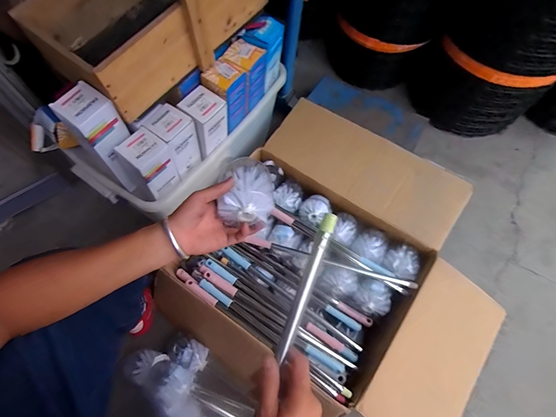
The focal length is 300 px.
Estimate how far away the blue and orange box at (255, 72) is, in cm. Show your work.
Edges: (234, 40), (264, 95)
True size ≈ 15.3 cm
Size in the image = √((264 - 234)² + (95 - 40)²) = 63 px
Depth = focal length · true size / size in the image = 300 · 15.3 / 63 = 72.9 cm
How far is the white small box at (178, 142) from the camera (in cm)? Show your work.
Edges: (154, 108), (198, 163)
True size ≈ 16.6 cm
Size in the image = √((198 - 154)² + (163 - 108)²) = 70 px
Depth = focal length · true size / size in the image = 300 · 16.6 / 70 = 71.1 cm
